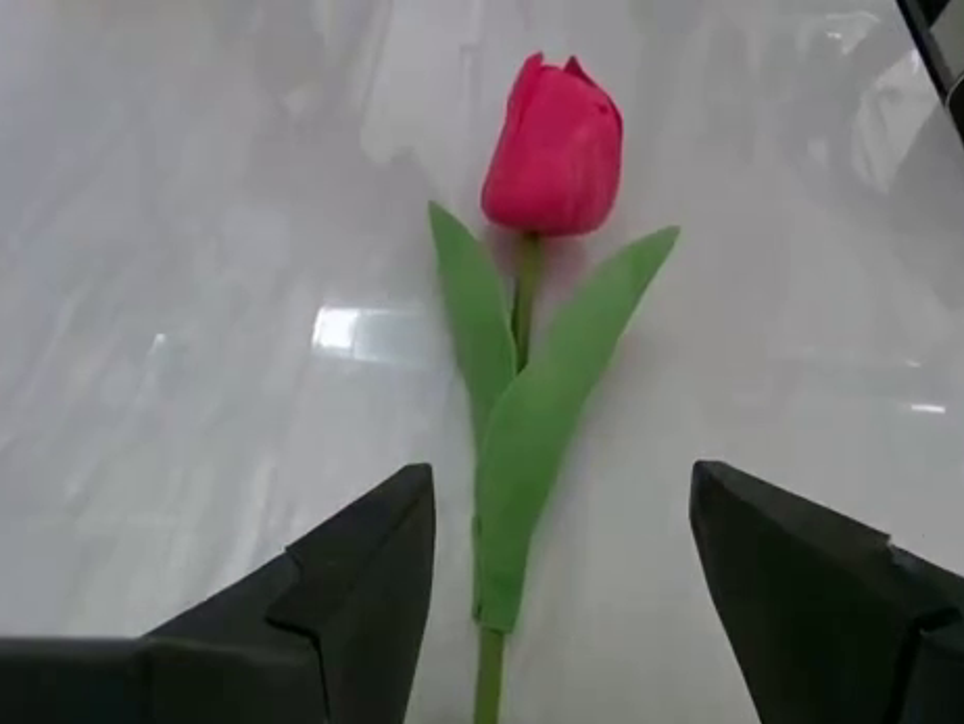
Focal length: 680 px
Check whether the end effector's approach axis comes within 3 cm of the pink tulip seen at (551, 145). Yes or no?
no
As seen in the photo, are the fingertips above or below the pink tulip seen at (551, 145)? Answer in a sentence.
The fingertips appear below the pink tulip seen at (551, 145) in the photo.
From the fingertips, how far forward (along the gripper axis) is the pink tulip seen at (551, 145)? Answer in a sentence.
In the gripper's forward direction, the gap from the tips to the pink tulip seen at (551, 145) measures 7.0 cm.
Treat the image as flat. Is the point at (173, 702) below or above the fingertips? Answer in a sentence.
In the image, the point at (173, 702) is below the fingertips.
